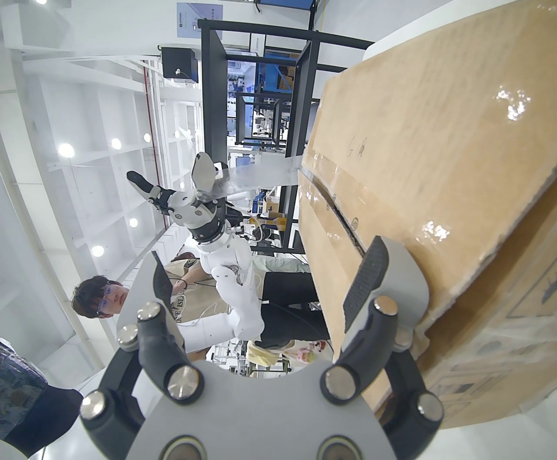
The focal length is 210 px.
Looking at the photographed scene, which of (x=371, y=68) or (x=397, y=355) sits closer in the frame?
(x=397, y=355)

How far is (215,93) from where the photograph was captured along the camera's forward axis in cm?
74.5

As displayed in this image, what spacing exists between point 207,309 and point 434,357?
3.046 ft

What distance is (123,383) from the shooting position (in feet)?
0.210

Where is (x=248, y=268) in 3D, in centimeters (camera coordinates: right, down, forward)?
(-5.7, 8.7, 48.5)

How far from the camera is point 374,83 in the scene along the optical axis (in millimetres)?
154

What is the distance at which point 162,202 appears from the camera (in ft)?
1.096

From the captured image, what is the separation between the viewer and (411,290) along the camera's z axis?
0.073 m

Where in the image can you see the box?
(435, 174)

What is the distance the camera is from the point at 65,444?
31.2 centimetres

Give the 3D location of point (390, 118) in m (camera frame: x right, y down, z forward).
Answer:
(0.078, -0.074, 0.133)

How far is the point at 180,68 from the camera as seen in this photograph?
3.419 meters

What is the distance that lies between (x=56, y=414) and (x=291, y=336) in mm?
719

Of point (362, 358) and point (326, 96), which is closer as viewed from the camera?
point (362, 358)

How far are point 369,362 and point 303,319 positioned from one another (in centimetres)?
88.3

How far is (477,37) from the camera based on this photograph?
0.237 ft

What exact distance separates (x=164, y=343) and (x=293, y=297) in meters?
0.945

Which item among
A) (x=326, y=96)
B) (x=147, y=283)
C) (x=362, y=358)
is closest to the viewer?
(x=362, y=358)
